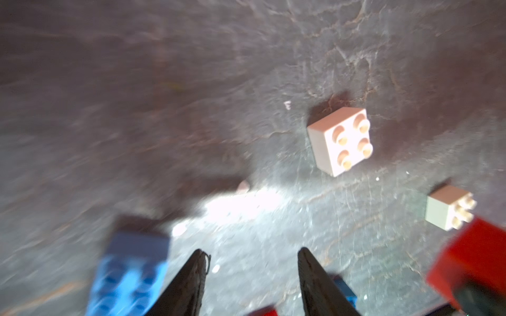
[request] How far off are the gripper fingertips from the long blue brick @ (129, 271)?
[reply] The straight-line distance between the gripper tips and the long blue brick @ (129, 271) is 64 millimeters.
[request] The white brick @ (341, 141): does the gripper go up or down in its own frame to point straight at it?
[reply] In the gripper frame, the vertical direction toward the white brick @ (341, 141) is up.
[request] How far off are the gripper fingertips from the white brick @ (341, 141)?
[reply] The straight-line distance between the gripper tips and the white brick @ (341, 141) is 84 millimeters.
